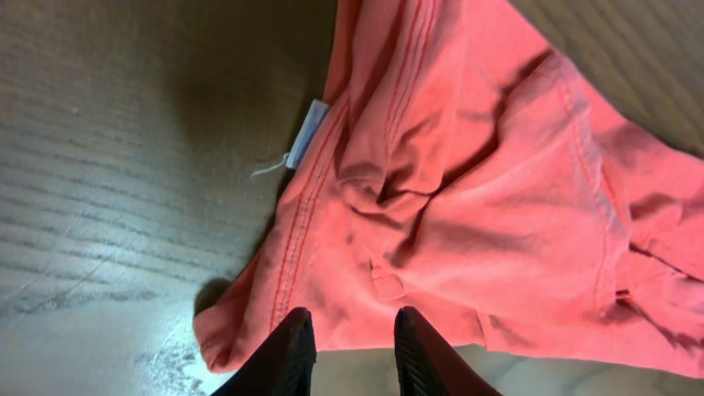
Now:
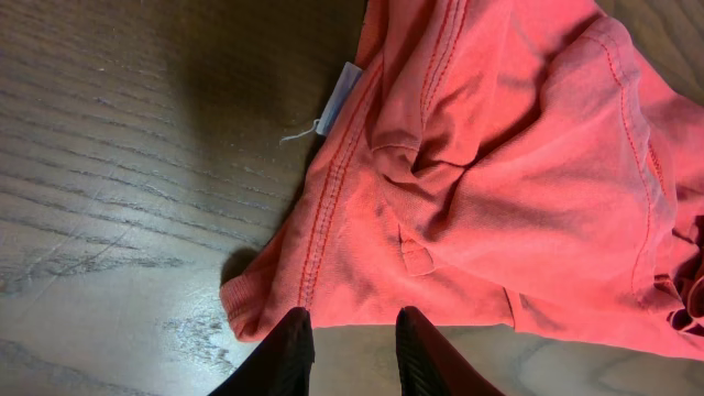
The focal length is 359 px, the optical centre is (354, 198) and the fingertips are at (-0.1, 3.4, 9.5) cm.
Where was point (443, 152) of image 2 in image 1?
[408, 182]
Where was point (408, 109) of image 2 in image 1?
[373, 143]
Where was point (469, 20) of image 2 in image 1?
[426, 61]
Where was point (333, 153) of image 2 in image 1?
[303, 185]
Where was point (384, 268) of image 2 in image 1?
[355, 295]
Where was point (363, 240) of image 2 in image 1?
[334, 268]
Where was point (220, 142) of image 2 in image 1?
[193, 177]
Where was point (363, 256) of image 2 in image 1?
[334, 284]
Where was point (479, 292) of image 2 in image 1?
[448, 313]
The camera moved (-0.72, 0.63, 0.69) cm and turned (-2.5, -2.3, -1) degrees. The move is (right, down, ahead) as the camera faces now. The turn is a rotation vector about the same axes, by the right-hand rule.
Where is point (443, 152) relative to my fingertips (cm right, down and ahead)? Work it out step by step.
Match in image 1: (408, 182)
Lens distortion: small
With the camera's turn undone = (408, 182) rotated by (2.5, 2.3, 1) degrees = (423, 167)
Shift in x = 423 - 443 = -20 px
Pixels from centre = 423 - 354 = 69 px
Depth = (focal length * move right - pixels from centre * move ahead) / shift = (359 * (-0.72) - 69 * 0.69) / (-20) = (-258.48 - 47.61) / (-20) = -306.09 / (-20) = 15.3 cm
Right of the camera = (x - centre x) * depth / focal length = (443 - 354) * 15.3 / 359 = 3.8 cm
Down from the camera = (y - centre y) * depth / focal length = (152 - 198) * 15.3 / 359 = -2.0 cm
Offset = (right, down, depth) - fingertips = (3.8, -2.0, 15.3) - (-0.1, 3.4, 9.5) = (3.9, -5.4, 5.8) cm
If I closed now, would that point be between the fingertips? no
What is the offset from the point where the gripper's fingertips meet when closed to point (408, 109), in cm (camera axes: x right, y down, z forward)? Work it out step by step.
Match in image 1: (373, 143)
Lens distortion: small
With the camera's turn undone = (373, 143) rotated by (2.5, 2.3, 1) degrees = (389, 127)
Shift in x = 389 - 408 = -19 px
Pixels from centre = 389 - 354 = 35 px
Depth = (focal length * move right - pixels from centre * move ahead) / shift = (359 * (-0.72) - 35 * 0.69) / (-19) = (-258.48 - 24.15) / (-19) = -282.63 / (-19) = 14.9 cm
Right of the camera = (x - centre x) * depth / focal length = (408 - 354) * 14.9 / 359 = 2.2 cm
Down from the camera = (y - centre y) * depth / focal length = (109 - 198) * 14.9 / 359 = -3.7 cm
Offset = (right, down, depth) - fingertips = (2.2, -3.7, 14.9) - (-0.1, 3.4, 9.5) = (2.3, -7.1, 5.4) cm
If I closed now, would that point be between the fingertips? no
